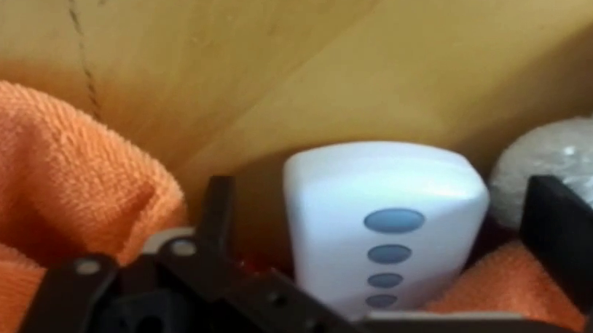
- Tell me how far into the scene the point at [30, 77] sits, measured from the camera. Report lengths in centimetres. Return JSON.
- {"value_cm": 14.9}
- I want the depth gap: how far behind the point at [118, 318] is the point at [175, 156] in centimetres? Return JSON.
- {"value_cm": 5.9}
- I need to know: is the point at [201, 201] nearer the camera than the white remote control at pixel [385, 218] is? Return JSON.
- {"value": false}
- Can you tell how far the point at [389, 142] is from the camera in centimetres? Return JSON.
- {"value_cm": 17.3}
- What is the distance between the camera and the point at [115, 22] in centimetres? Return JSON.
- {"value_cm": 14.2}
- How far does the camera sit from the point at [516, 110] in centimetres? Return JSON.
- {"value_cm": 17.1}
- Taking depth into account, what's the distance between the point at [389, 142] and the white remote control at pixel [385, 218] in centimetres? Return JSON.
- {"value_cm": 2.9}
